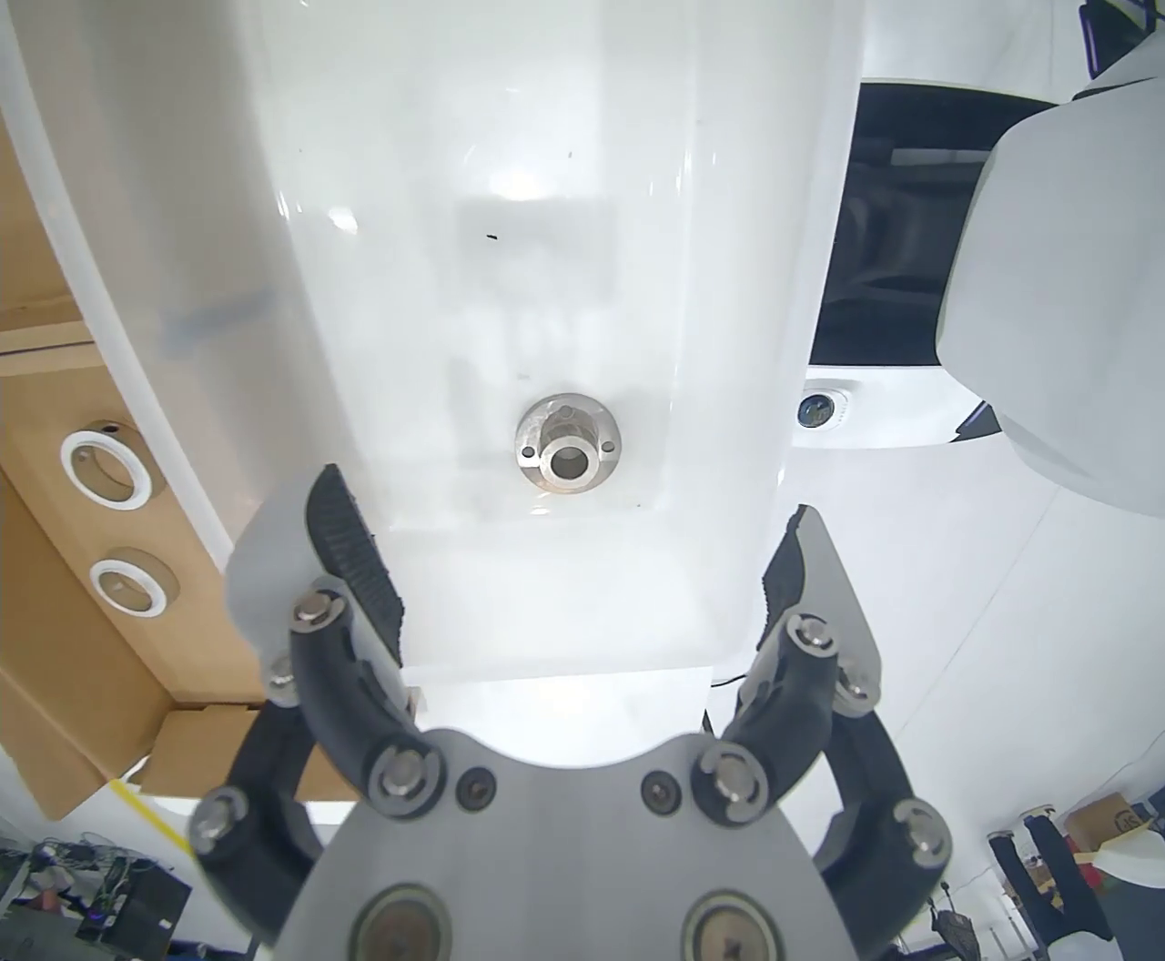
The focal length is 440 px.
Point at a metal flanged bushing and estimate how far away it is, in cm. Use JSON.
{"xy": [568, 445], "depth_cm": 21.0}
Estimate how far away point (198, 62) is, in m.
0.132
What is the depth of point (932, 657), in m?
1.565
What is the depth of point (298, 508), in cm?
9.2
